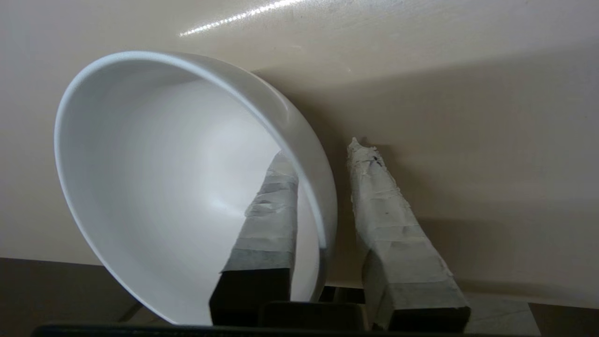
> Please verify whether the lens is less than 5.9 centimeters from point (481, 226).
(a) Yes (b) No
b
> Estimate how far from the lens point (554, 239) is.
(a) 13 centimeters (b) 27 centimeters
a
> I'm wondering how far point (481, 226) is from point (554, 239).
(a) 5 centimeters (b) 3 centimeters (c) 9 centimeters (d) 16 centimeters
b
